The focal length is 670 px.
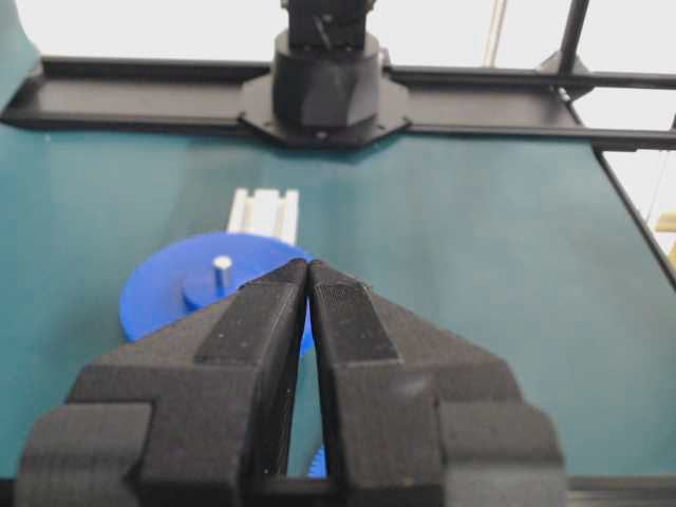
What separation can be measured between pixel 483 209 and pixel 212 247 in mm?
311

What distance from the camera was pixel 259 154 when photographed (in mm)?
806

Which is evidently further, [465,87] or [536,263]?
[465,87]

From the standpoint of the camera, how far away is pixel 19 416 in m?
0.454

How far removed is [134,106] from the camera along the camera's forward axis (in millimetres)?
907

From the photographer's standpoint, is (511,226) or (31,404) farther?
(511,226)

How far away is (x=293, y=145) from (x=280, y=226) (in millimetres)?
173

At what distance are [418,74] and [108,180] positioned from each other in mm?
513

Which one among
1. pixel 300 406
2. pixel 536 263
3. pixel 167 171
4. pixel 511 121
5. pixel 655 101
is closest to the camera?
pixel 300 406

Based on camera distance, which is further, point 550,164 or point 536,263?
point 550,164

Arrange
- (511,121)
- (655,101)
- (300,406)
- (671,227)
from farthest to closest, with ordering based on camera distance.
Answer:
(671,227)
(655,101)
(511,121)
(300,406)

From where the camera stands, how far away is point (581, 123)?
2.957 ft

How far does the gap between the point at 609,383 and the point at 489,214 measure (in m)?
0.247

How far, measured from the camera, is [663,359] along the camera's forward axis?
521 mm

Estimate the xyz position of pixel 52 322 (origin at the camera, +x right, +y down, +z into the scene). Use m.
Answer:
(-0.219, 0.059, 0.539)

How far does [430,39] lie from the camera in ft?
5.890

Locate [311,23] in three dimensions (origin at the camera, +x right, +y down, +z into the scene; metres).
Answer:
(-0.016, -0.253, 0.755)

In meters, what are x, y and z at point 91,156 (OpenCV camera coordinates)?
(-0.275, -0.109, 0.790)

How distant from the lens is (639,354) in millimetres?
526

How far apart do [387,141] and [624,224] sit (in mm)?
301

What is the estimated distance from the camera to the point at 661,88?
103.8cm

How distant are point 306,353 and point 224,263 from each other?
0.096 metres

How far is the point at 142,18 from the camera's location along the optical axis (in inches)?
65.47
